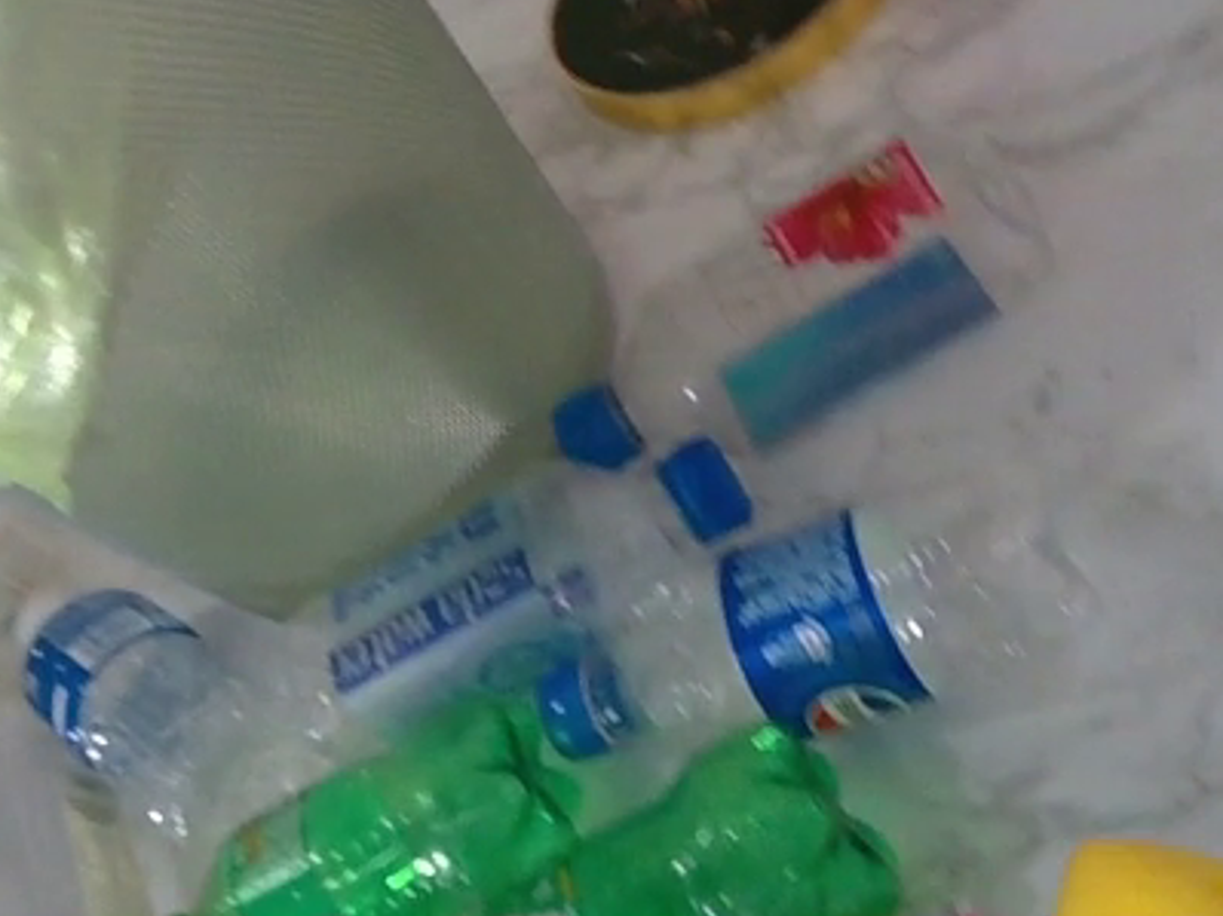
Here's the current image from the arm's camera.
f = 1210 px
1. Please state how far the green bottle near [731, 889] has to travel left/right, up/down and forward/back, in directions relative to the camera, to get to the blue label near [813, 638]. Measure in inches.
Right: 1.0 inches, then up: 2.3 inches, then forward: 0.6 inches.
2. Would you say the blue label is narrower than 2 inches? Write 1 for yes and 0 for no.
1
